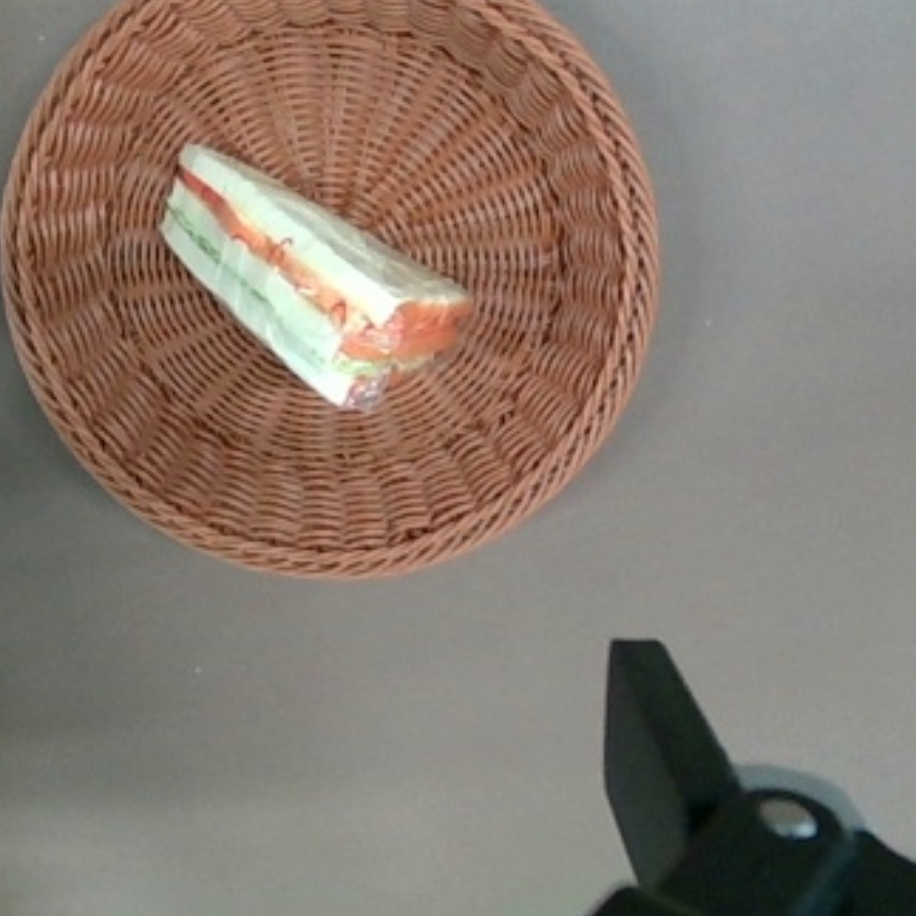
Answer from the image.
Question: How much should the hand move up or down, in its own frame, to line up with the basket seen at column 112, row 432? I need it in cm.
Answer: 6.8 down

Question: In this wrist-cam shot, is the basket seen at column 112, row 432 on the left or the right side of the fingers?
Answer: left

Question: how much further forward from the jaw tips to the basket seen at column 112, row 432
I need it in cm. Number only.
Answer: 35.3

